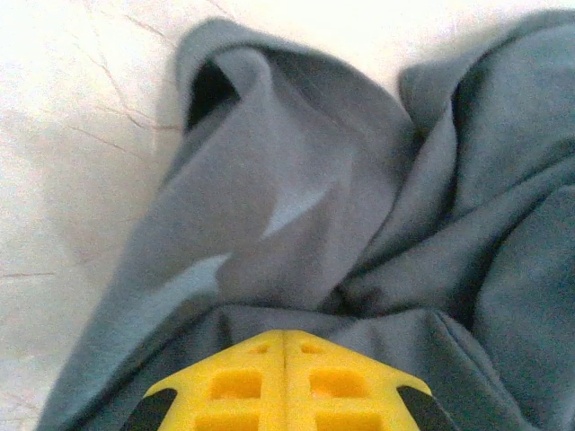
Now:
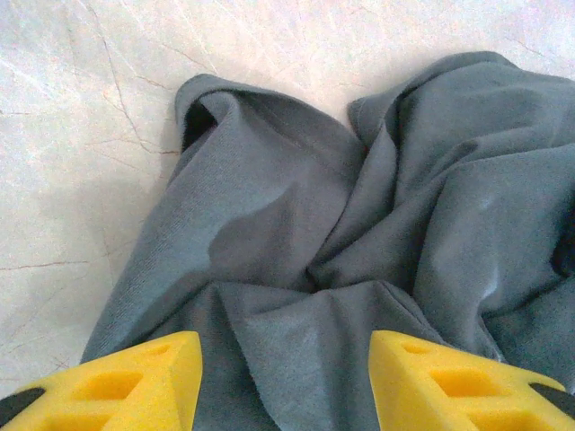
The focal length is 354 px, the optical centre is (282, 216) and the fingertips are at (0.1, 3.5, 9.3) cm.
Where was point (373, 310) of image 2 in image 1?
[423, 350]
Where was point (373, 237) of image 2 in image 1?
[428, 250]
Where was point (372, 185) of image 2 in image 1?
[428, 182]
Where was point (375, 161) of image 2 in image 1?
[435, 151]
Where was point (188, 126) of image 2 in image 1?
[196, 96]
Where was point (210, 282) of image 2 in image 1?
[217, 306]
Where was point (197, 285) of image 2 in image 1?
[200, 310]
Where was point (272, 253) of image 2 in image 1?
[298, 268]
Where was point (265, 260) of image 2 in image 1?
[288, 276]
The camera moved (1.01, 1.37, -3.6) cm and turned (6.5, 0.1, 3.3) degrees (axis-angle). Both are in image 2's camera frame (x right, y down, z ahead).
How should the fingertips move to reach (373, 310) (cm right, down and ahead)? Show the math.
In image 1: (423, 350)
Lens distortion: small
Corrected for the turn = (423, 350) rotated by (-6.5, -0.1, -3.3) degrees = (438, 389)
Disparity in y = 389 − 310 = 79 px
Pixels from centre = 389 − 216 = 173 px
Depth = (focal length × move down − pixels from centre × move ahead) / disparity = (354 × 1.37 − 173 × (-3.6)) / 79 = (484.98 − (-622.8)) / 79 = 1107.78 / 79 = 14.0 cm
Right of the camera = (x − centre x) × depth / focal length = (373 − 282) × 14.0 / 354 = 3.6 cm
Down from the camera = (y − centre y) × depth / focal length = (310 − 216) × 14.0 / 354 = 3.7 cm
From the fingertips = (right, down, depth) − fingertips = (3.6, 3.7, 14.0) − (0.1, 3.5, 9.3) = (3.5, 0.2, 4.7) cm
Is that point where the fingertips would close? no
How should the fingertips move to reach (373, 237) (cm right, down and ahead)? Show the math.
In image 1: (428, 250)
Lens distortion: small
Corrected for the turn = (428, 250) rotated by (-6.5, -0.1, -3.3) degrees = (433, 282)
Disparity in x = 433 − 373 = 60 px
Pixels from centre = 433 − 282 = 151 px
Depth = (focal length × move right − pixels from centre × move ahead) / disparity = (354 × 1.01 − 151 × (-3.6)) / 60 = (357.54 − (-543.6)) / 60 = 901.14 / 60 = 15.0 cm
Right of the camera = (x − centre x) × depth / focal length = (373 − 282) × 15.0 / 354 = 3.9 cm
Down from the camera = (y − centre y) × depth / focal length = (237 − 216) × 15.0 / 354 = 0.9 cm
From the fingertips = (right, down, depth) − fingertips = (3.9, 0.9, 15.0) − (0.1, 3.5, 9.3) = (3.8, -2.6, 5.7) cm
Is that point where the fingertips would close? no
